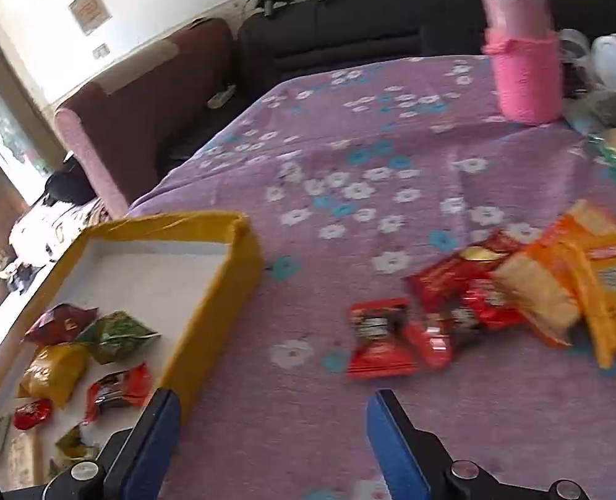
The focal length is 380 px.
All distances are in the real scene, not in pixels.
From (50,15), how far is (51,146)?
1.23 metres

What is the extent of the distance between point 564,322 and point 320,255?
0.19 meters

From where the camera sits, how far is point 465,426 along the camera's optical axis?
169 millimetres

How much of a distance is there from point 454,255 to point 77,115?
1307 millimetres

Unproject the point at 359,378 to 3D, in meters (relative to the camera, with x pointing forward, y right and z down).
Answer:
(0.210, 0.031, 0.074)

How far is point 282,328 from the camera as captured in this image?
0.840ft

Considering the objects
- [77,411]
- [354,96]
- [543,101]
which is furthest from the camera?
[354,96]

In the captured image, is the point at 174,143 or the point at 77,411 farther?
the point at 174,143

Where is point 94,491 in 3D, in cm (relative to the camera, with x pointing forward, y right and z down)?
(5.6, -4.3, 4.8)

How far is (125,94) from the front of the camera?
123.1cm

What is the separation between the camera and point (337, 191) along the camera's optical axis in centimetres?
35.9

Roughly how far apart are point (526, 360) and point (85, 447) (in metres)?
0.29

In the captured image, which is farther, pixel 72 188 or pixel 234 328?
pixel 72 188

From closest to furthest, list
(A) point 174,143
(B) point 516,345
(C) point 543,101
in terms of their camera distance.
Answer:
1. (B) point 516,345
2. (C) point 543,101
3. (A) point 174,143

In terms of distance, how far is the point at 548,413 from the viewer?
0.513ft

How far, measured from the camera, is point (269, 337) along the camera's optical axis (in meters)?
0.25

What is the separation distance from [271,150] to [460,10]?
1.14 m

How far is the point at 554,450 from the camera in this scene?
5.56 inches

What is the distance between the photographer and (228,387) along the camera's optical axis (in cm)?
23.1

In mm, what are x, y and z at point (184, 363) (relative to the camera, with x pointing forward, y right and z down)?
(215, -75, 69)

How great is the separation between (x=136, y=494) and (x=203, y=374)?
0.17 m

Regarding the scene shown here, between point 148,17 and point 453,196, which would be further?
point 148,17

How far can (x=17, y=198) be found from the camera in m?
2.45
